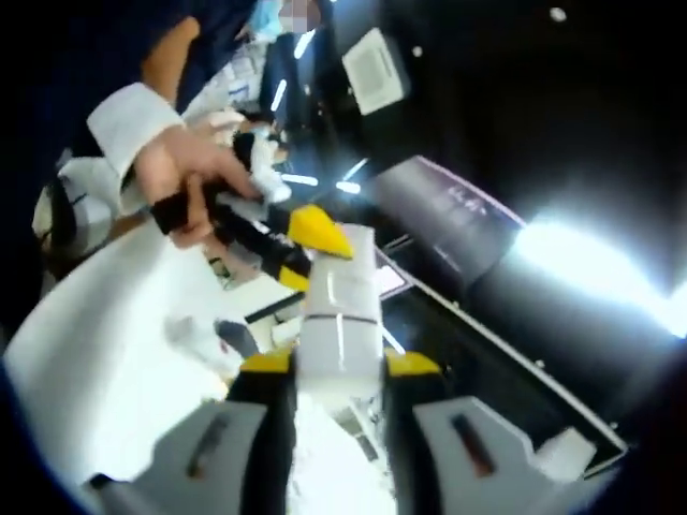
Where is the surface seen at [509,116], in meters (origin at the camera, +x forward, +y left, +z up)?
(1.179, -1.365, 1.123)

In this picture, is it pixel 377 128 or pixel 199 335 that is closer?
pixel 199 335

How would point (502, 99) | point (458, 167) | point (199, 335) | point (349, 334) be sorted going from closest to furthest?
point (349, 334) → point (199, 335) → point (502, 99) → point (458, 167)

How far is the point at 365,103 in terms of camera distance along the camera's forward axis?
2.48 m

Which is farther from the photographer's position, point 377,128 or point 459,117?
point 377,128

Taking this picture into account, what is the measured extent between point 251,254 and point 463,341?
3708 millimetres

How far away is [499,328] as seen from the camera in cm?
221.3

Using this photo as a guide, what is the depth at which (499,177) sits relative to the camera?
1.58 m

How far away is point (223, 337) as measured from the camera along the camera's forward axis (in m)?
0.25

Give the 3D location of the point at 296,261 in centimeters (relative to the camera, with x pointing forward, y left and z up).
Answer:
(19.4, 3.9, -0.6)

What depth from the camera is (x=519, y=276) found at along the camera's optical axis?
180.9 cm

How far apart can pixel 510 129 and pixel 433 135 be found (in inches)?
37.24

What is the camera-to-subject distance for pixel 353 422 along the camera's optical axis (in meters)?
2.31

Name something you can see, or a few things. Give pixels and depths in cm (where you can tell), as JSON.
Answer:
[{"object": "white tube", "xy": [341, 311], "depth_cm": 12.4}, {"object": "table", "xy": [97, 365]}]

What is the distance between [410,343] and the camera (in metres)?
4.55

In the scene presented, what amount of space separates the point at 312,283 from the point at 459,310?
3.23 meters

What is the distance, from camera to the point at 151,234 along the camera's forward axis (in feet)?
0.58

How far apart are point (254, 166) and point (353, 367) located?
0.585 feet
